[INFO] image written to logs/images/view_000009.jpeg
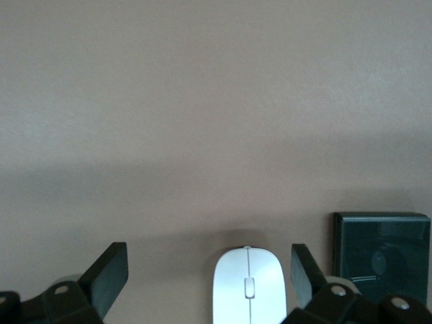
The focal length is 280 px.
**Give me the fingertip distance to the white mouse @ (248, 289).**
~71 millimetres

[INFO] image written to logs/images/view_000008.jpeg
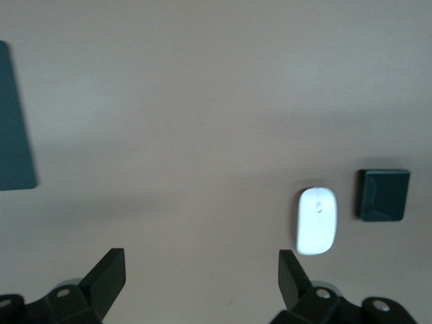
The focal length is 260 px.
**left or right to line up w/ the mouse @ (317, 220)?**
right

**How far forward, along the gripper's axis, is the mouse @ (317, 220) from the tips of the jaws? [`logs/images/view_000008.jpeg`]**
~236 millimetres

